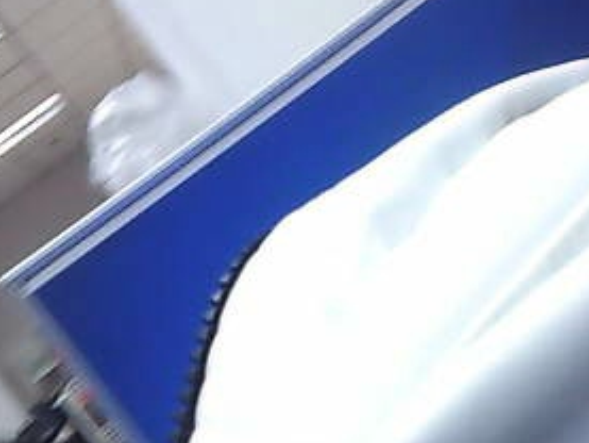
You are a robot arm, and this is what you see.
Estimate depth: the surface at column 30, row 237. 423.4 cm
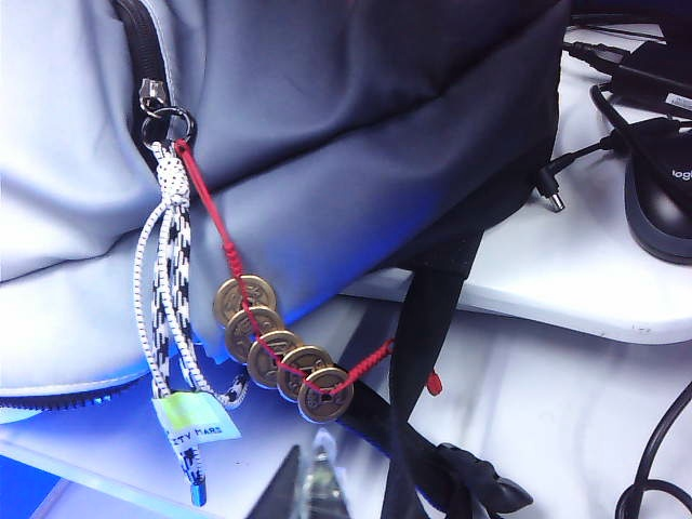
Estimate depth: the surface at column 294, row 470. 8.6 cm
